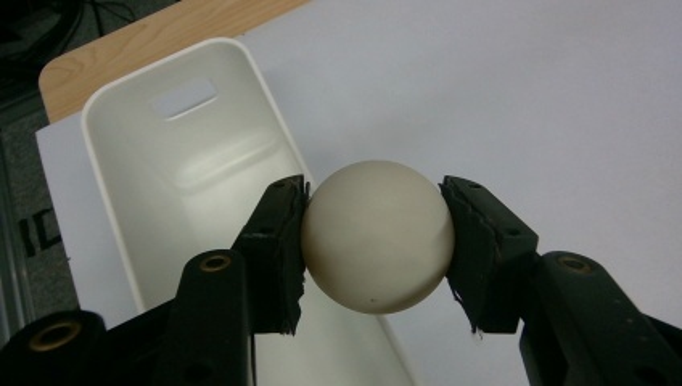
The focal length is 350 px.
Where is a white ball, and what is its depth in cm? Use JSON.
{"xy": [377, 229], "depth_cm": 8.3}
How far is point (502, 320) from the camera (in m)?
0.077
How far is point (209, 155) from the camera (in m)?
0.271
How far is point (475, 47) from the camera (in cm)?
29.4
